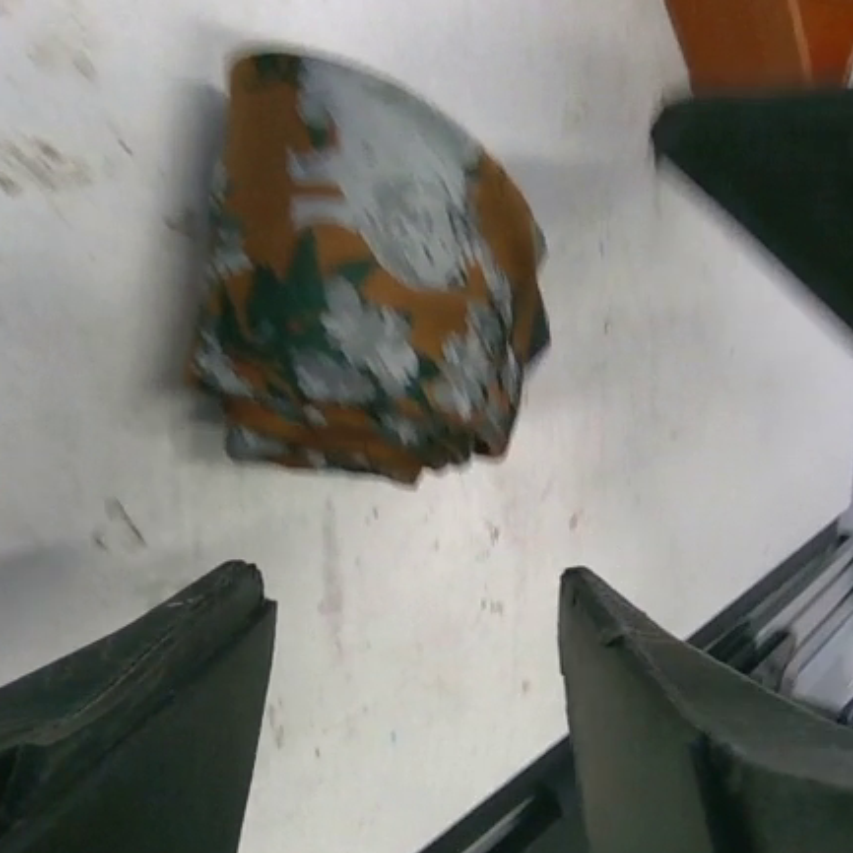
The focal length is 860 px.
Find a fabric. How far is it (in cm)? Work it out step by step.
Pixel: (371, 343)
Endpoints: (352, 470), (403, 91)
Span in pixels = sqrt((403 - 352)**2 + (470 - 91)**2) = 382 px
True span ~ 8.5 cm
Depth = focal length * true span / span in pixels = 860 * 8.5 / 382 = 19.1 cm
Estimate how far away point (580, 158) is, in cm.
32.0
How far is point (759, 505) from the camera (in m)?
0.527
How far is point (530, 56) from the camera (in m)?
0.289
